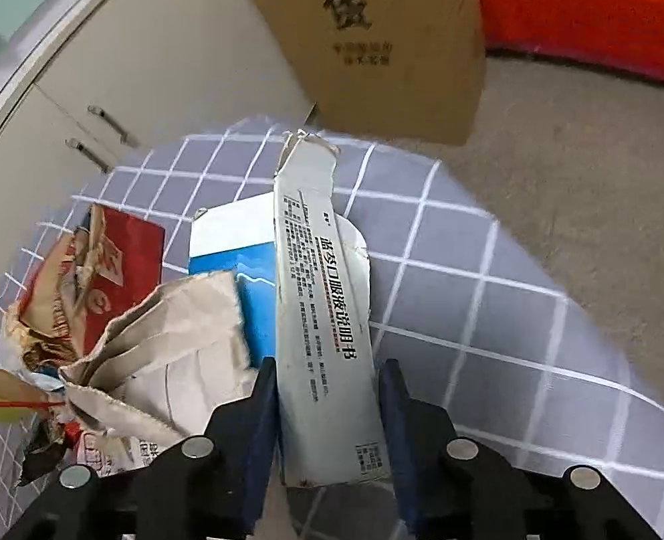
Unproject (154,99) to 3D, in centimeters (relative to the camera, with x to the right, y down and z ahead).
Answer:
(-34.2, -32.9, 69.8)

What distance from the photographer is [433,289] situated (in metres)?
0.19

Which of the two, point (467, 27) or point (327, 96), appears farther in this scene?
point (327, 96)

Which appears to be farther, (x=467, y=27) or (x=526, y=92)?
(x=526, y=92)

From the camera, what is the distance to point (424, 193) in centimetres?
20.7

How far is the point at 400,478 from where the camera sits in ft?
0.26

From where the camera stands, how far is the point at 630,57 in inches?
32.42

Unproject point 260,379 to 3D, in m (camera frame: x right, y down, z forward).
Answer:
(-0.019, 0.029, 0.106)

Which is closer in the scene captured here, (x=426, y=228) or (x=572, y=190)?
(x=426, y=228)

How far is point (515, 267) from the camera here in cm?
17.5

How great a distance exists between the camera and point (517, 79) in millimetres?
1067

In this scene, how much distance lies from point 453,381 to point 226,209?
12.3 centimetres

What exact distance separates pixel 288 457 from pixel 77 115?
69.9cm

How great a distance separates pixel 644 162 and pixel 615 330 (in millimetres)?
483

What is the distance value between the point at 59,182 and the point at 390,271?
633mm

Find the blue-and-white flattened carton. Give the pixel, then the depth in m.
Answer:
(322,324), 0.125 m

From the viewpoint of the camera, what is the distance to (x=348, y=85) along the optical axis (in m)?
1.00

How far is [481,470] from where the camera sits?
71mm
